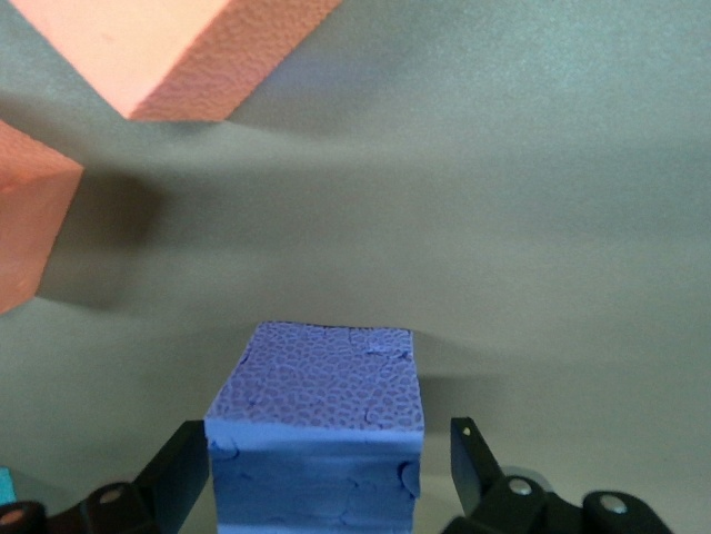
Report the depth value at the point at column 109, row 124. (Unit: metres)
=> It's about 0.149 m away.
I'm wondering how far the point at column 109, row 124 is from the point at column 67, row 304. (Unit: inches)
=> It's about 3.0 in.
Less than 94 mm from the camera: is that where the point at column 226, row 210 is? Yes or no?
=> No.
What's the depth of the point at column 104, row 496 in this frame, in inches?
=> Close to 4.0 in.
